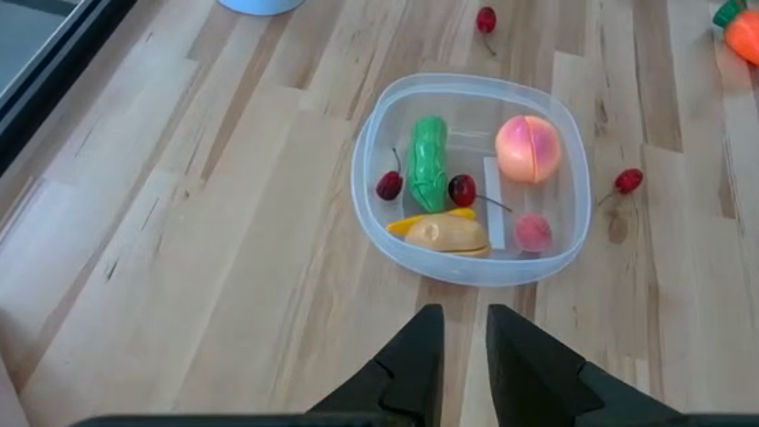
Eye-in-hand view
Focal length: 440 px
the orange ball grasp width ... 50 mm
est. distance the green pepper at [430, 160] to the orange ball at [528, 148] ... 76 mm
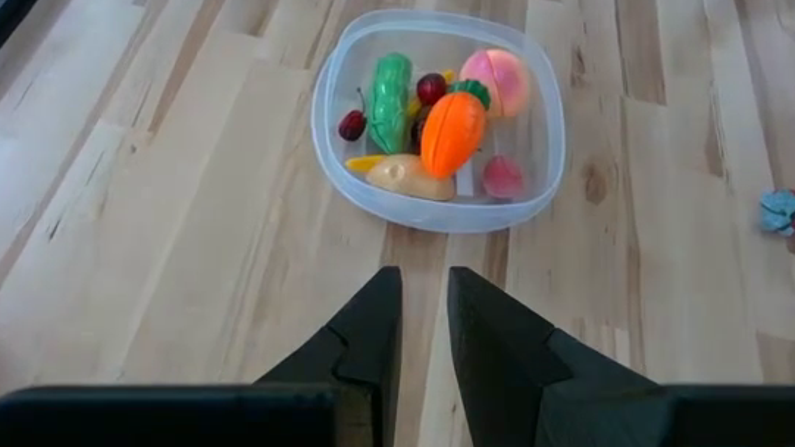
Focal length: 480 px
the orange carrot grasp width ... 38 mm
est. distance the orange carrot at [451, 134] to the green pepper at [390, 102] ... 57 mm
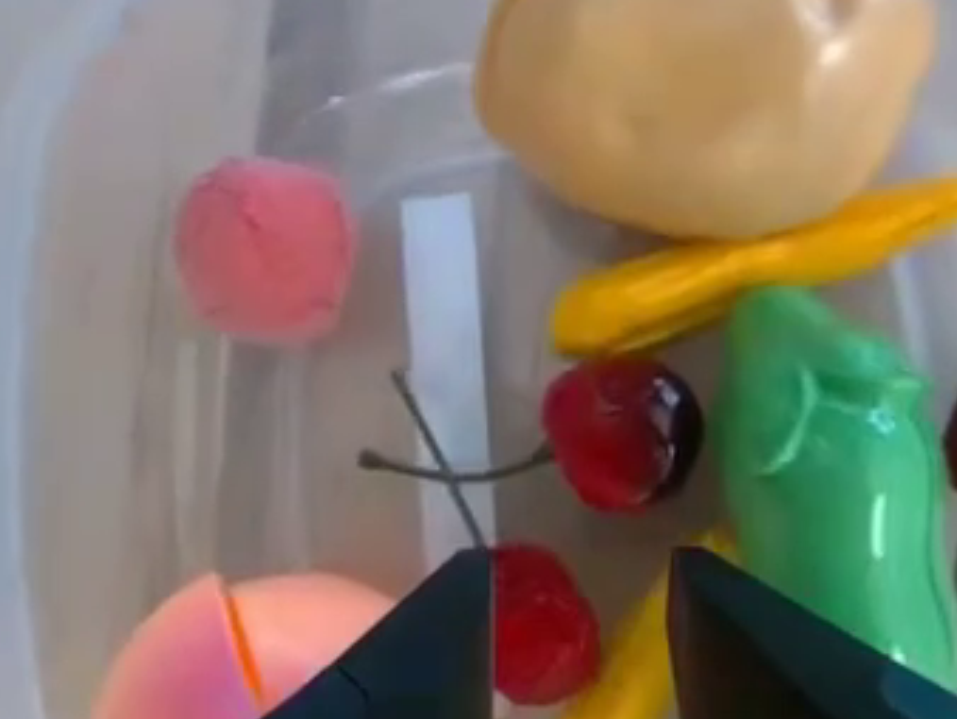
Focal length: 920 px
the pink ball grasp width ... 27 mm
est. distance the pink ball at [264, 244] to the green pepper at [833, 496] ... 88 mm
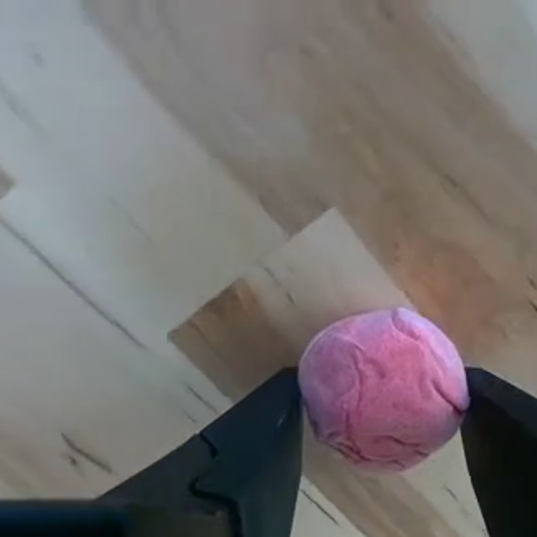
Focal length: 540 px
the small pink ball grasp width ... 30 mm
